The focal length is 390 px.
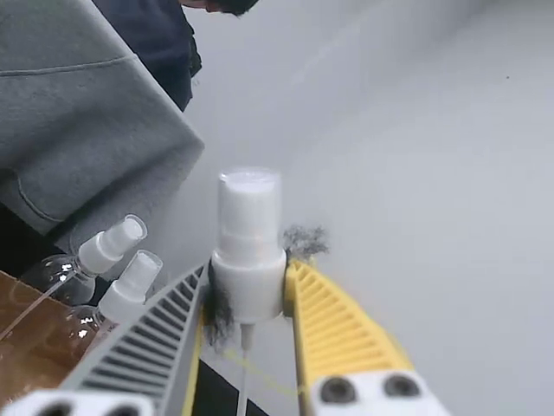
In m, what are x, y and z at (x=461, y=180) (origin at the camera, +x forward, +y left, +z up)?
(0.918, -0.454, 0.055)

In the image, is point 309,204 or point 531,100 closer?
point 531,100

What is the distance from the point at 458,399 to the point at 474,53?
0.839m

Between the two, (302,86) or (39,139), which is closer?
(39,139)

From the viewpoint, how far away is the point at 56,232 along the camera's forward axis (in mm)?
630

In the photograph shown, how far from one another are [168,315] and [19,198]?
56.6cm

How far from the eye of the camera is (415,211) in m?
0.942

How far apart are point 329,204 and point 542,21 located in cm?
66.6

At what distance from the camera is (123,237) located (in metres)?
0.246

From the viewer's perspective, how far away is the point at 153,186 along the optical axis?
633 millimetres

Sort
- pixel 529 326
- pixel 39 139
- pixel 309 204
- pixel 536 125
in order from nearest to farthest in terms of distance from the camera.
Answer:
pixel 39 139 → pixel 529 326 → pixel 536 125 → pixel 309 204

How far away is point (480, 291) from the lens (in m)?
0.779

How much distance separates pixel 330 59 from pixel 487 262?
0.818m

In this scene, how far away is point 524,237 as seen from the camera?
31.00 inches

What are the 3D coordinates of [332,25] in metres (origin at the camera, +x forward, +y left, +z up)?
(1.313, -0.218, 0.595)

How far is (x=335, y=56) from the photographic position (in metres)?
1.296

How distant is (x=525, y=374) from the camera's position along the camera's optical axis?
67.4 cm

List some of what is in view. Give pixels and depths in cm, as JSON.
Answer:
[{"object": "cardboard box", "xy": [27, 346], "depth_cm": 25.3}]
